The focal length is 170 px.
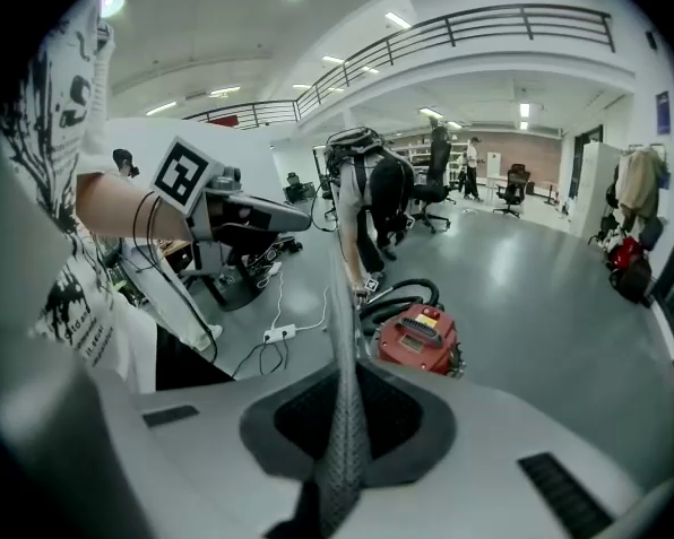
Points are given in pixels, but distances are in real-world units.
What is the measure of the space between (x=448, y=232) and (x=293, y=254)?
202.7cm

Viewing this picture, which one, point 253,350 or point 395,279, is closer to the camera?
point 253,350

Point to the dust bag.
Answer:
(345, 327)

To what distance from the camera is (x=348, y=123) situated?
348.6 centimetres

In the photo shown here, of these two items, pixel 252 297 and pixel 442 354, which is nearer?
pixel 442 354

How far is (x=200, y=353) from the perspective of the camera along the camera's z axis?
1.13m

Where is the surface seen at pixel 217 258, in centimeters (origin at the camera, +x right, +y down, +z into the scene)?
(-14.6, -1.4, 18.8)

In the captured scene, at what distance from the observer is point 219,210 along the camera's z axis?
6.34 inches

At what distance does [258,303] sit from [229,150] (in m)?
3.56

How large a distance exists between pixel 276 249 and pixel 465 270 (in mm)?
2294

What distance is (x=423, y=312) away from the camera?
1.697ft

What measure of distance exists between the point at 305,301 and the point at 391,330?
997 mm

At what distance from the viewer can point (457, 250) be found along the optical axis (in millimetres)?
1510

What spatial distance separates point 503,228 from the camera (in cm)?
170.5

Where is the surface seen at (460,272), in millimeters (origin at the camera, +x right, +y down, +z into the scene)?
(1047, 25, 1233)

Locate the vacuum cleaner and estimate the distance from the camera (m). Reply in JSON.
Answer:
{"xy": [418, 336], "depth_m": 0.426}

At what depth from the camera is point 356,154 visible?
694 mm

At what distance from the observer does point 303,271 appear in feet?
5.92

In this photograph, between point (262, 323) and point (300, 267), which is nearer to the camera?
point (262, 323)
